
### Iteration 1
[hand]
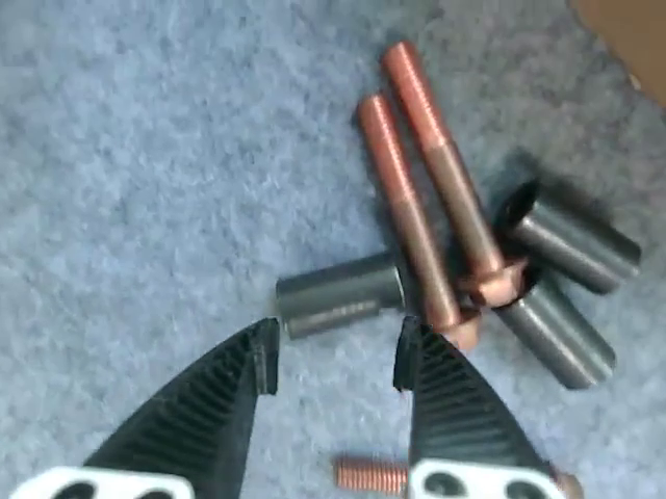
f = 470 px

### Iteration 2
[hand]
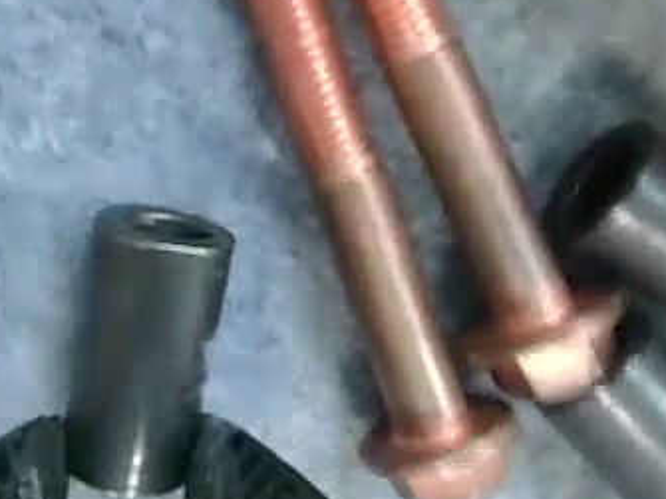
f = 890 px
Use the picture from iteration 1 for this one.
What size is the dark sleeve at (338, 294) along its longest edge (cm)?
approximately 3.9 centimeters

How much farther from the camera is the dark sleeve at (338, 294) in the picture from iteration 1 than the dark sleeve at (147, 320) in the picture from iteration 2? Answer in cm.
2.8 centimeters

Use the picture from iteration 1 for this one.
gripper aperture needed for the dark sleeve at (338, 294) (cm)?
approximately 1.8 centimeters

